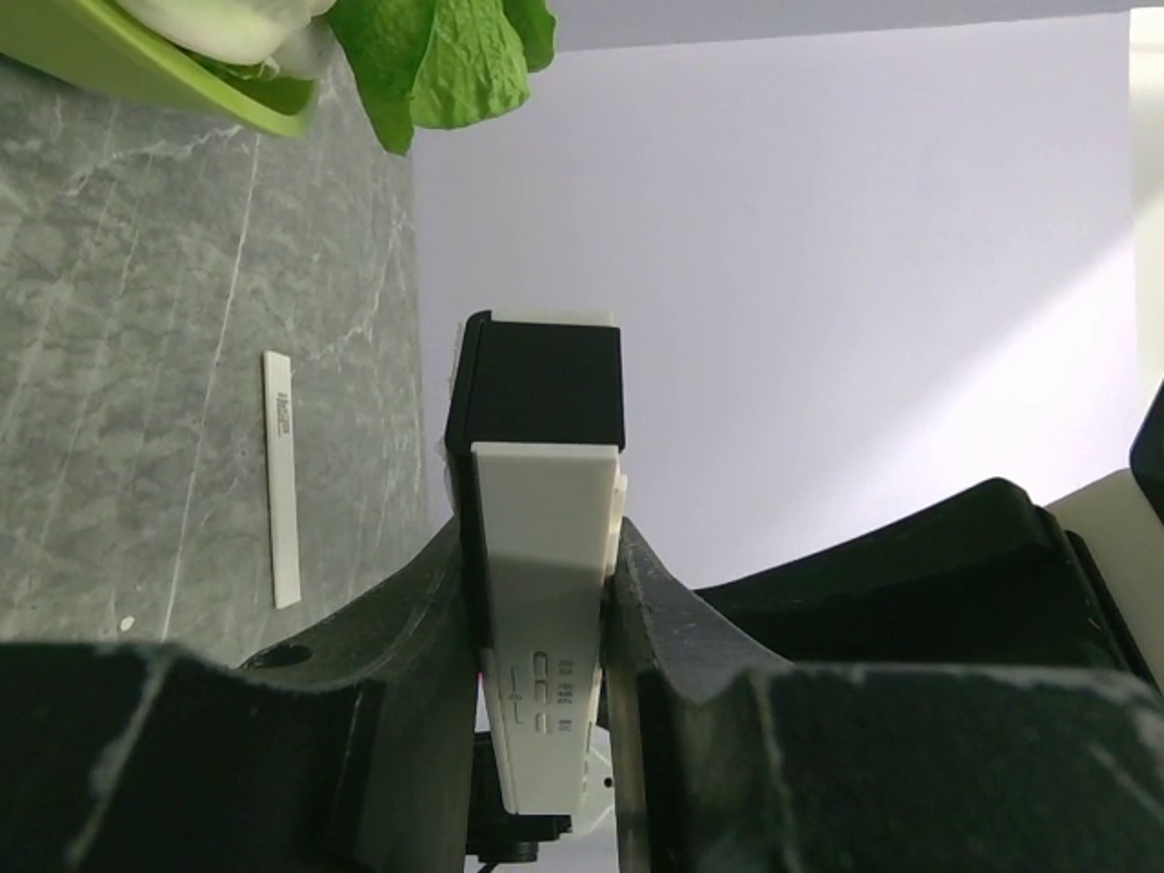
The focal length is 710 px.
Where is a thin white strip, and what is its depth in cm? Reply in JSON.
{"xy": [277, 364], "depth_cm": 42.8}
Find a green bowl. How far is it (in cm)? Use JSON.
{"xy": [86, 44], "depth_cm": 19.9}
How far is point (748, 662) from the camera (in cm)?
7.5
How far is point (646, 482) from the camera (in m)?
0.822
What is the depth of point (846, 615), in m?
0.179
